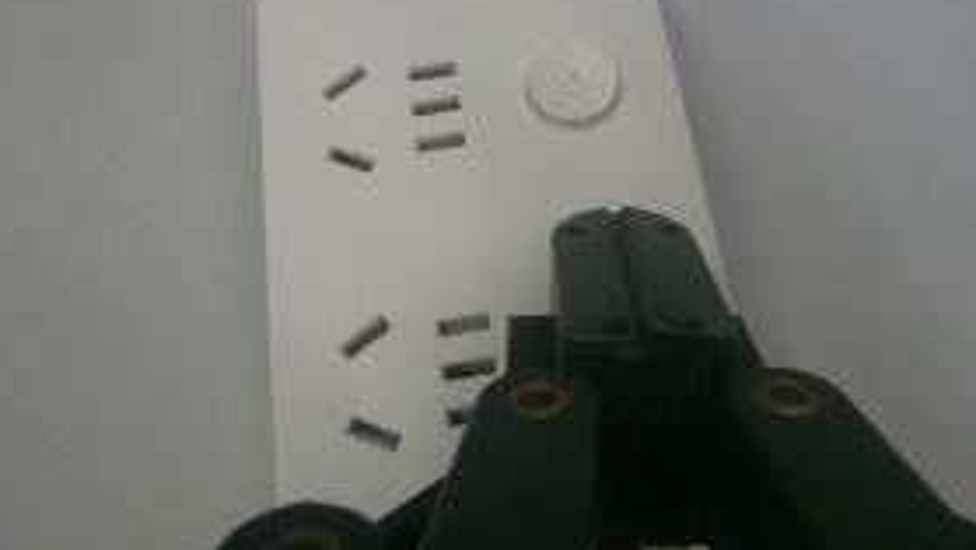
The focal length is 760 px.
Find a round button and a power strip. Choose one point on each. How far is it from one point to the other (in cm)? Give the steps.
Round button: pixel (575, 75), depth ≈ 12.1 cm
Power strip: pixel (474, 113), depth ≈ 12.1 cm
Difference in the image plane ≈ 1.7 cm
Depth difference = 12.1 − 12.1 = 0.0 cm
Total distance = √(difference in the image plane² + depth difference²) = √(1.7² + 0.0²) = 1.7 cm
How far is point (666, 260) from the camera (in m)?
0.08
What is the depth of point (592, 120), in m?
0.12
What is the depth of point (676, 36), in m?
0.16
